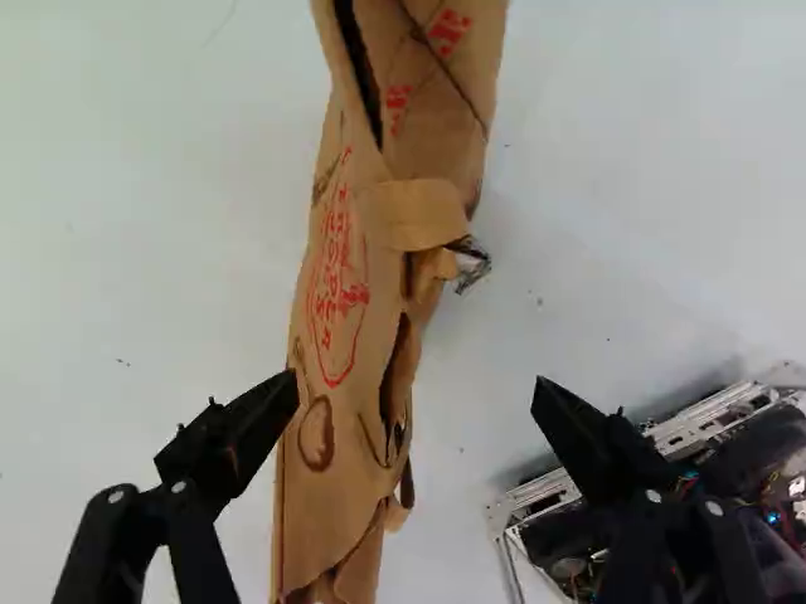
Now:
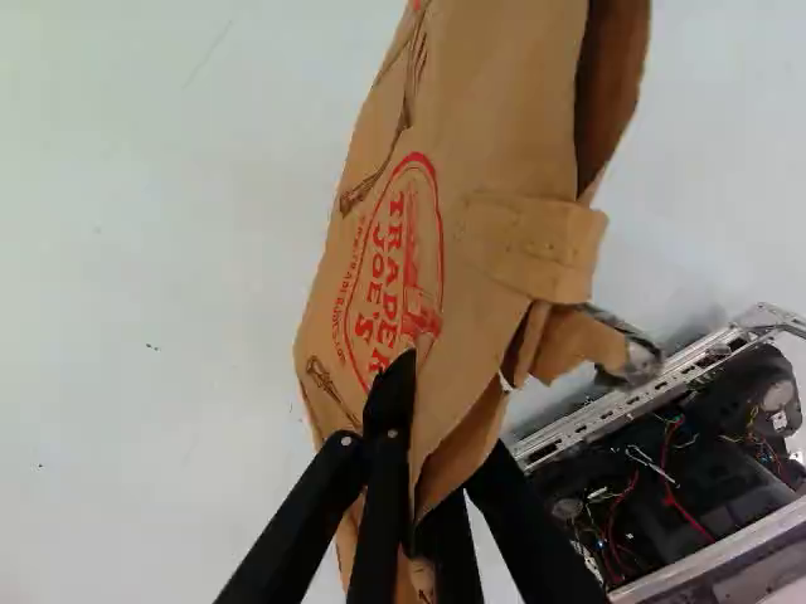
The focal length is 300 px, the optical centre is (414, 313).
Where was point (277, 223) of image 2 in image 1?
[271, 237]
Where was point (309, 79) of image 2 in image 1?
[318, 81]
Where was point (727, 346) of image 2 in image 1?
[749, 404]
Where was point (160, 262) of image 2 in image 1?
[135, 271]
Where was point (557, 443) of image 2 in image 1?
[561, 495]
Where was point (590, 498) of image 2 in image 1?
[593, 558]
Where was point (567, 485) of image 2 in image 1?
[571, 542]
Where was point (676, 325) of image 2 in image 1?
[694, 373]
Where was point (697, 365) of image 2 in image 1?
[716, 421]
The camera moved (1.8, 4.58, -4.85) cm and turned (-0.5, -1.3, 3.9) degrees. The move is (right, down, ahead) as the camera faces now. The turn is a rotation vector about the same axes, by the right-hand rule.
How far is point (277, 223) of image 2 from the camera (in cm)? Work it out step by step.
Same point in image 1: (271, 237)
Lens distortion: small
Without the rotation = (271, 237) rotated by (0.5, 1.3, -3.9) degrees = (274, 245)
Disparity in y = 245 - 223 = 22 px
Pixels from centre = 245 - 313 = -68 px
Depth = (focal length · move down - pixels from centre · move ahead) / disparity = (300 · 4.58 - (-68) · (-4.85)) / 22 = (1374 - 329.8) / 22 = 1044.2 / 22 = 47.5 cm
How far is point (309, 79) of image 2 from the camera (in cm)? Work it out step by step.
Same point in image 1: (318, 81)
Lens distortion: small
Without the rotation = (318, 81) rotated by (0.5, 1.3, -3.9) degrees = (309, 85)
Disparity in y = 85 - 79 = 6 px, too small to triangulate
Estimated depth ≈ 39.8 cm
